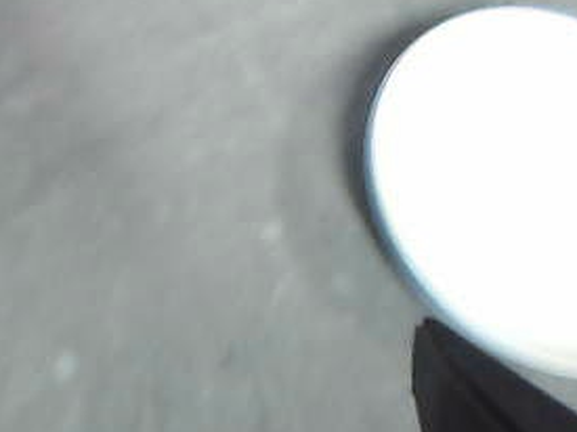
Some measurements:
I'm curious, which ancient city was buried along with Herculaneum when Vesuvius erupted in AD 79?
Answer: Pompeii
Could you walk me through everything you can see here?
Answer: A bright white, rounded object with a bluish edge rests on a dull grey surface and runs out of view on the right. The surface has a few faint pale specks and smudges. Something dark, probably part of the gripper, pokes in at the lower right corner.
Give me the depth of the spot at pixel column 533, row 168. Give it in centimeters. Answer in a sentence.
Answer: The spot at pixel column 533, row 168 is at a depth of 54.7 centimetres.
Estimate depth: the white plate at pixel column 552, row 191. Give it in centimeters. Answer in a sentence.
Answer: Along the camera's viewing axis, the white plate at pixel column 552, row 191 is 54.6 centimetres out.
From the camera's point of view, which is nearer: the spot at pixel column 103, row 269 or the spot at pixel column 347, row 1? Answer in a sentence.
Answer: Between the spot at pixel column 103, row 269 and the spot at pixel column 347, row 1, the lens is nearest to the spot at pixel column 103, row 269.
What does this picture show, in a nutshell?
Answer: It shows a close view of a round white object on a grey surface, with a dark shape at the lower right corner.
I want to know how far the point at pixel column 378, row 181 is from the white plate at pixel column 552, row 191. Give it in centimeters. Answer in a sentence.
Answer: The vector from the point at pixel column 378, row 181 to the white plate at pixel column 552, row 191 has a length of 10.9 centimetres.
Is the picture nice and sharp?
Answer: No, it's quite blurry.
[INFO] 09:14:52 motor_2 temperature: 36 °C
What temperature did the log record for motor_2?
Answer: The log recorded 36 °C for motor_2.
